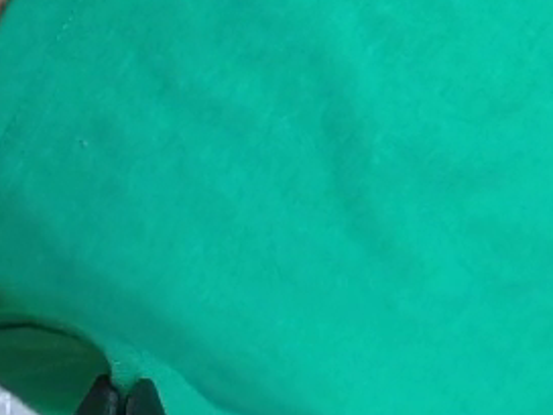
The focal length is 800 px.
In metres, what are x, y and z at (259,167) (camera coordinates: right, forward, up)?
(-0.005, 0.226, 0.011)

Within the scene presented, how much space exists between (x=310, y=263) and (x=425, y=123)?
0.057m

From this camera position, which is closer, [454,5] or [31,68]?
[31,68]

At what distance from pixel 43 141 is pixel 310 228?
0.284ft

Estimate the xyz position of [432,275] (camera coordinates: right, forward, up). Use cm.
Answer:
(5.1, 27.4, -2.3)

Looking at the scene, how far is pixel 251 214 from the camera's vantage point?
228 millimetres

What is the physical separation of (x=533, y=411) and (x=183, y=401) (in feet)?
0.522

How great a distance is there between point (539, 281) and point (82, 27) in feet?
0.645

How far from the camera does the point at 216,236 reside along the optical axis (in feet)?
0.730

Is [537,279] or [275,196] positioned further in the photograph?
[537,279]

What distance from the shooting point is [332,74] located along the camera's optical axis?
9.24 inches

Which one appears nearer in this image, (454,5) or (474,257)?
(454,5)

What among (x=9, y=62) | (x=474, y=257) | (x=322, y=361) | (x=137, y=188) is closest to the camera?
(x=9, y=62)

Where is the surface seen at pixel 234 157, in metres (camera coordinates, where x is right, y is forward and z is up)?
(-0.012, 0.221, 0.013)

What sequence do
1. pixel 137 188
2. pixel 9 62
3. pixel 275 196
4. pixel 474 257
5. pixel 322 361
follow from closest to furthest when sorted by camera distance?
pixel 9 62
pixel 137 188
pixel 275 196
pixel 322 361
pixel 474 257

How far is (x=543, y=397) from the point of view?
32.3 centimetres

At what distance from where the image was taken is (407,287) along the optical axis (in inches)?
10.58

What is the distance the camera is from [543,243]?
304 mm

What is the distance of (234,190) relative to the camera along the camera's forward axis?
223 millimetres

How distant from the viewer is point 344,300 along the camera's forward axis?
25.4 centimetres

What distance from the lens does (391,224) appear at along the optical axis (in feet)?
0.850

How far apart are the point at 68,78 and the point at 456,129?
13.1 centimetres

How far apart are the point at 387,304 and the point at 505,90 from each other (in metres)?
0.079
